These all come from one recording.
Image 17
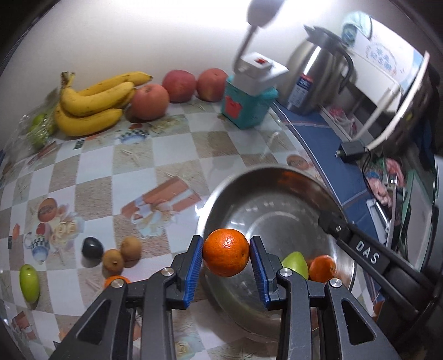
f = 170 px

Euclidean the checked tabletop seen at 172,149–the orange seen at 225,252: 19.5cm
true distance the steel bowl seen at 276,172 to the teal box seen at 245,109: 12.7cm
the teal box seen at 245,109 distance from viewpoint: 26.9cm
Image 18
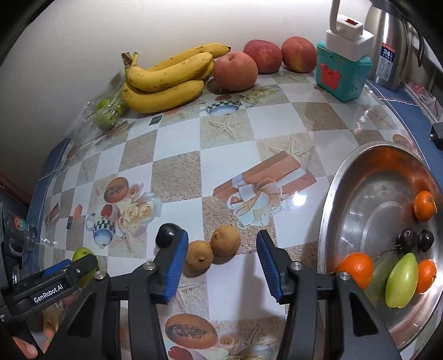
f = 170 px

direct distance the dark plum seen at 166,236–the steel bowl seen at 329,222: 13.6cm
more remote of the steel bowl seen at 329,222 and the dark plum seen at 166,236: the dark plum
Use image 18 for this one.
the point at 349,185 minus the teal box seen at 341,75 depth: -3.0cm
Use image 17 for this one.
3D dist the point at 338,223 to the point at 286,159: 18.7cm
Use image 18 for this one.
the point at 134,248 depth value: 16.7cm
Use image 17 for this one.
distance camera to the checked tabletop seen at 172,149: 24.8cm
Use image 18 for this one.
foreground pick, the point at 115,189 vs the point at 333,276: the point at 333,276
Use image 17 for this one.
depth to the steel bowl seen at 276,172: 23.4cm
